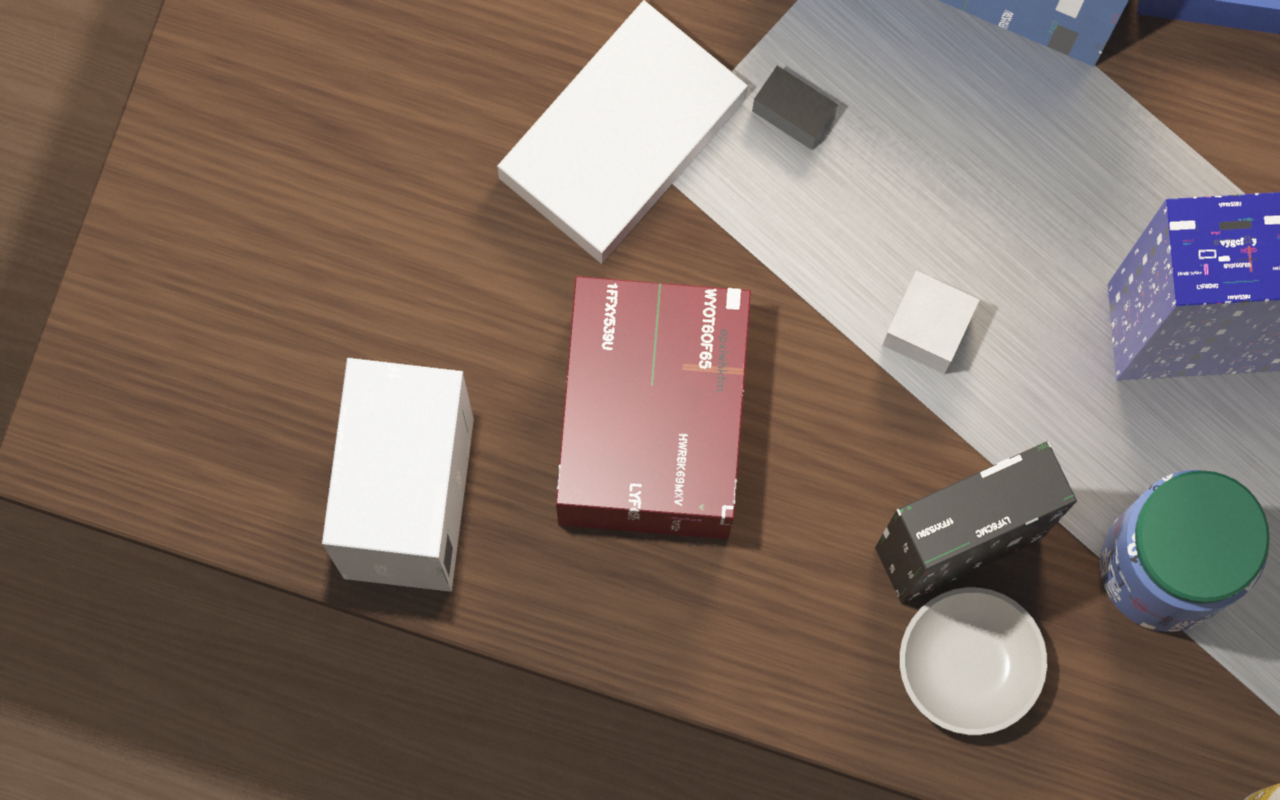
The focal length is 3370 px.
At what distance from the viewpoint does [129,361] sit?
2.01 meters

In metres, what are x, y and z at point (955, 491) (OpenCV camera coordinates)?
(0.172, 0.050, 1.840)

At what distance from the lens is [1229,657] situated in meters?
1.98

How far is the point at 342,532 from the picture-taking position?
1.84 m

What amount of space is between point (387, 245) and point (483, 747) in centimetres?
80.1

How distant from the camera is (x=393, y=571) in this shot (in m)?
1.92

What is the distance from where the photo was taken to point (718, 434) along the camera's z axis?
1917mm

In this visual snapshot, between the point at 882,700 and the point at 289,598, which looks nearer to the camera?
the point at 882,700

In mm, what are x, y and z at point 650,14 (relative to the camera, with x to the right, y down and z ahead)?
(6, -230, 2016)

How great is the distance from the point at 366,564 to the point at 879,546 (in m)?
0.30

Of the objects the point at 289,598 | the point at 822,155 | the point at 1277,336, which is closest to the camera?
the point at 1277,336

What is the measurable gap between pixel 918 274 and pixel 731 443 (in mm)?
162

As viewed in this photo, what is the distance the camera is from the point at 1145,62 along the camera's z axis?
2.05 meters

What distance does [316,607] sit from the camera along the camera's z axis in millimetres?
2751

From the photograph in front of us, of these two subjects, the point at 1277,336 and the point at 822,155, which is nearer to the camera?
the point at 1277,336

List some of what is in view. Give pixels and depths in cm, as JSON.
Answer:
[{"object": "cube", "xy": [930, 322], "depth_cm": 197.6}, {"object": "jar", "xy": [1185, 550], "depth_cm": 186.2}]

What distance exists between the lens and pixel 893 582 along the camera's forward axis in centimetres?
198.0

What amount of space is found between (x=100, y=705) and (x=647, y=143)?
0.94 meters
